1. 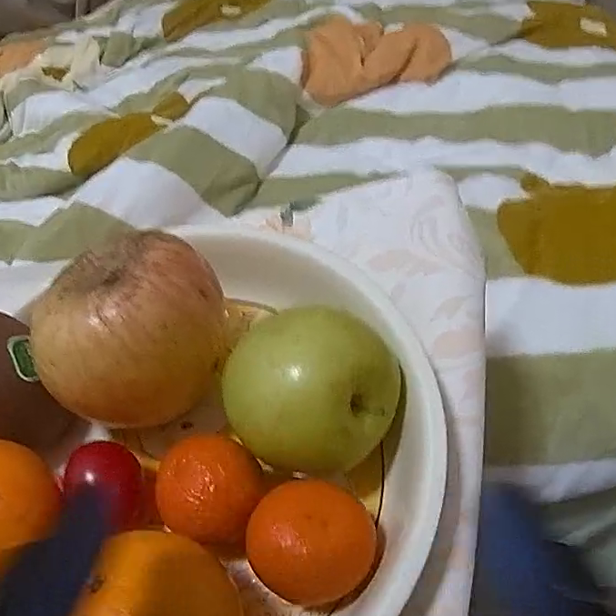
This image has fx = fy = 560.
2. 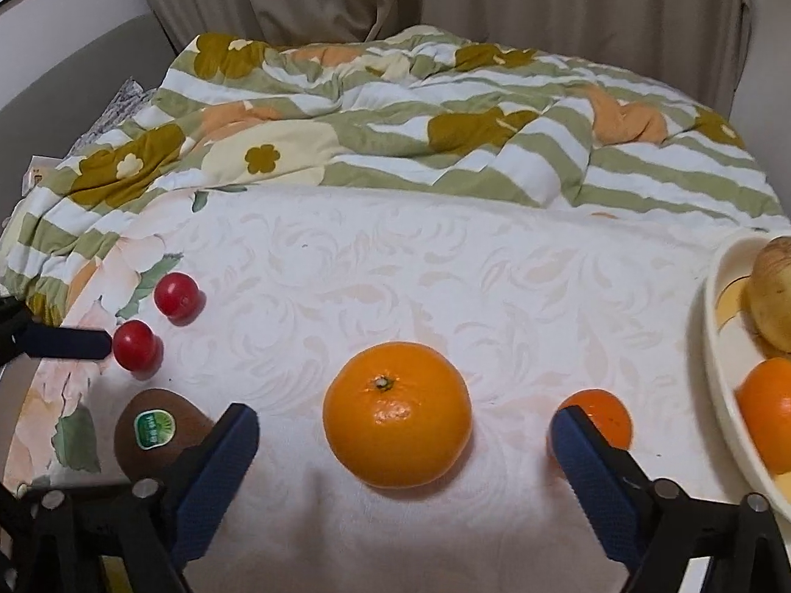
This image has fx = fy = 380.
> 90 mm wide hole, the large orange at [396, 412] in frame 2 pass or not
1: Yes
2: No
1
